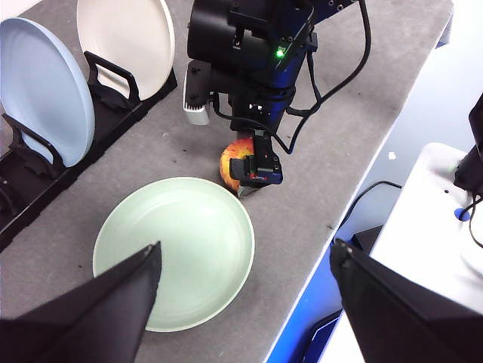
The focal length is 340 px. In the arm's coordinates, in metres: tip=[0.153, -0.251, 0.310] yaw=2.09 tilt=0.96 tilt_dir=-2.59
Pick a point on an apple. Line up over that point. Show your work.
Apple: at (226, 166)
Spot straight below the gripper: (259, 361)
Offset right in the image ≈ -0.037 m
Offset up in the image ≈ 0.220 m
Image right, in the arm's axes = (cos(yaw), sin(yaw)) = (cos(2.09), sin(2.09)) = (-0.496, 0.868)
Image up, in the arm's axes = (-sin(yaw), cos(yaw)) = (-0.868, -0.496)
Move = offset right · image right + offset up · image up = -0.037 · (-0.496, 0.868) + 0.220 · (-0.868, -0.496) = (-0.173, -0.141) m
Goal = tip + move = (0.153, -0.251) + (-0.173, -0.141) = (-0.020, -0.392) m
Length of the move = √((-0.173)² + (-0.141)²) = 0.223 m
Lined up to begin with (within 0.02 m)? 0.223 ≥ 0.02, so no
